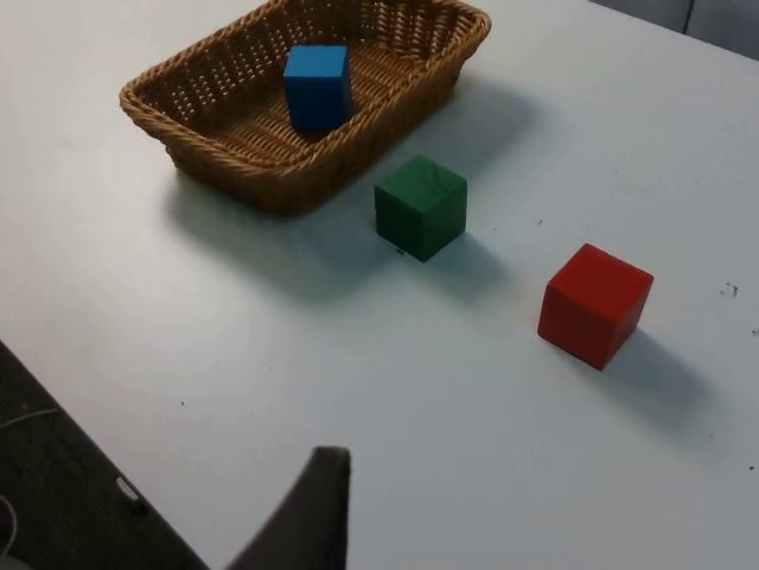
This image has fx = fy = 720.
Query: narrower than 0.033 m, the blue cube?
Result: Nope.
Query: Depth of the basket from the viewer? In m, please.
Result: 0.520 m.
